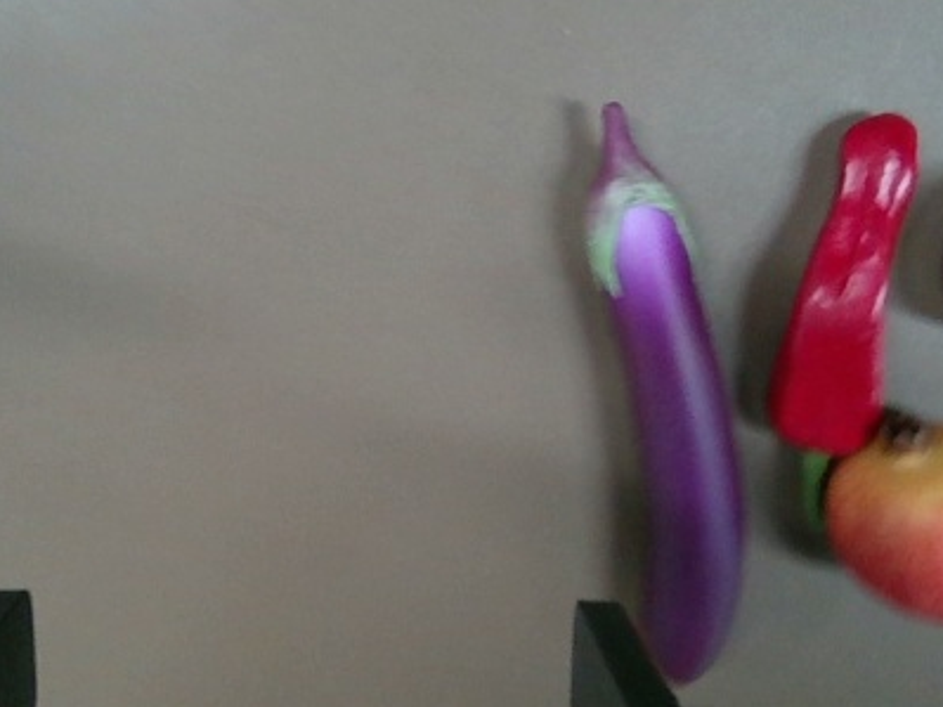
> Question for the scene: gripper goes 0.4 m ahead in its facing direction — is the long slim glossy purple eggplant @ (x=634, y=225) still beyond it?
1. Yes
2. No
2
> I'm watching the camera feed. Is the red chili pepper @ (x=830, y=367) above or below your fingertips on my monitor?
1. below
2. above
2
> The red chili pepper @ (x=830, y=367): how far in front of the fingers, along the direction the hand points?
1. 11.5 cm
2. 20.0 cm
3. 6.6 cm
2
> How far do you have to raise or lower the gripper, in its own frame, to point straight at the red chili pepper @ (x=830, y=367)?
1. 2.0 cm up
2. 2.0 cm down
1
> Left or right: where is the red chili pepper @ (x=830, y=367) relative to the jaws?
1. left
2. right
2
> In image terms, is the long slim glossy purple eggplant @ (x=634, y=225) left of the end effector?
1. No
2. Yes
1
